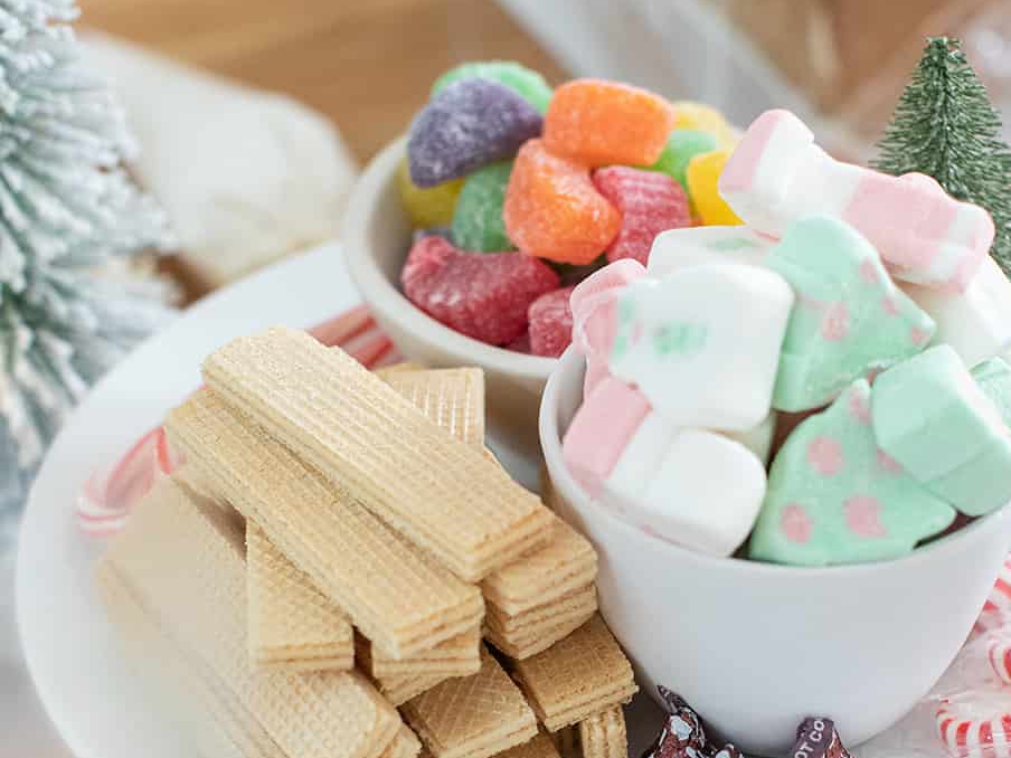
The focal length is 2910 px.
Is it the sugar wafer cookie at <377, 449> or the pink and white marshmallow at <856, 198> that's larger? The sugar wafer cookie.
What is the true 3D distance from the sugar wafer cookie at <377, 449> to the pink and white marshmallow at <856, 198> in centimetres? 12.9 centimetres.
